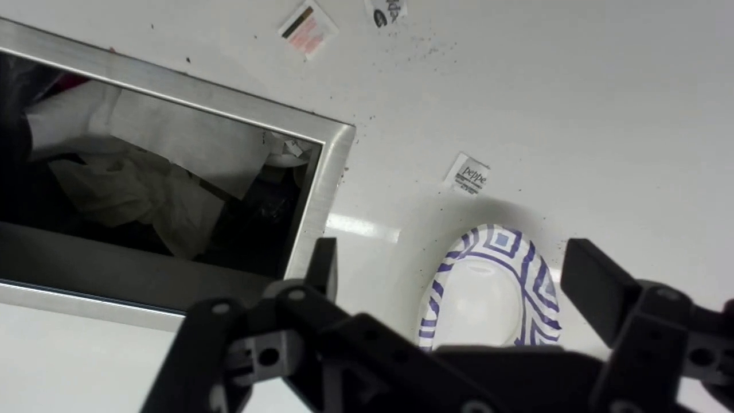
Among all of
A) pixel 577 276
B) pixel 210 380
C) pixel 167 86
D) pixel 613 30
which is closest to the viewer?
pixel 210 380

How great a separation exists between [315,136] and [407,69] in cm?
7.4

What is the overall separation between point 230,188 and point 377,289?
0.249 metres

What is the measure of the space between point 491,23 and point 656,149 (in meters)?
0.164

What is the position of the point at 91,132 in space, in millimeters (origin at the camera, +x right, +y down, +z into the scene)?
(-303, -82, 457)

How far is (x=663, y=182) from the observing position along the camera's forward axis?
327 millimetres

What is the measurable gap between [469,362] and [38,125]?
1.566 ft

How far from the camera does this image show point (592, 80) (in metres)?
0.290

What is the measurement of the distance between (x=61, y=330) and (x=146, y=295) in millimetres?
61

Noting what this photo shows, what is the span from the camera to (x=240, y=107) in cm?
26.8

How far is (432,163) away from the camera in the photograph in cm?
29.9

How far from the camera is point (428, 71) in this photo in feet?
0.902

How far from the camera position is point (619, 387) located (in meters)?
0.073

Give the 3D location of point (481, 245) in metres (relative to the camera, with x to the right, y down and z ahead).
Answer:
(0.083, 0.028, 0.313)

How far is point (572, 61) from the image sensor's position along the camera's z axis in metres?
0.284

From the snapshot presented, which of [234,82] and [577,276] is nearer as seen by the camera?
[577,276]

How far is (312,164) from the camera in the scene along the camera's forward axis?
0.973 ft

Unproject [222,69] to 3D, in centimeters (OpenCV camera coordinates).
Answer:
(-9.1, -8.6, 25.9)

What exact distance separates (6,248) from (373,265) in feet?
0.925

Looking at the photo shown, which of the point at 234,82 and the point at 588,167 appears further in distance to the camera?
the point at 588,167

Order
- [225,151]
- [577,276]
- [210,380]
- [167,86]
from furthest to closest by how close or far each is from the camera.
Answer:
[225,151] → [167,86] → [577,276] → [210,380]

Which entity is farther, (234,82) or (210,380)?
(234,82)

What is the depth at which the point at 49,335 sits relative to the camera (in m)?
0.311
